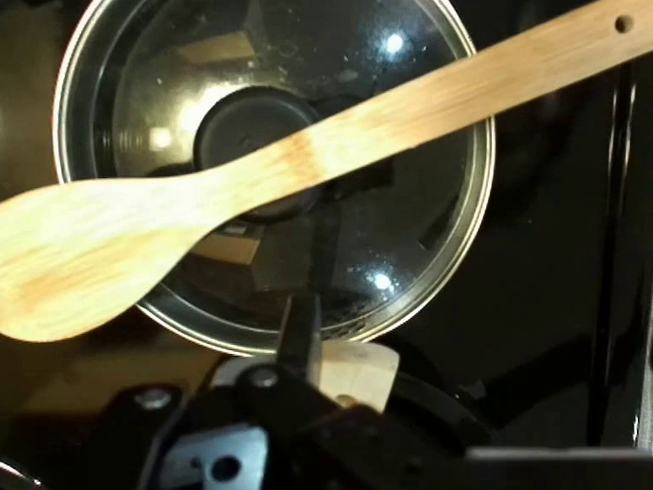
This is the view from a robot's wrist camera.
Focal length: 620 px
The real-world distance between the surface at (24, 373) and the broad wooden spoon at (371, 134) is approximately 269 millimetres.
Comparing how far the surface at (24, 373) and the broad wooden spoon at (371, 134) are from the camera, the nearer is the broad wooden spoon at (371, 134).
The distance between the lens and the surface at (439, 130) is 236 millimetres.
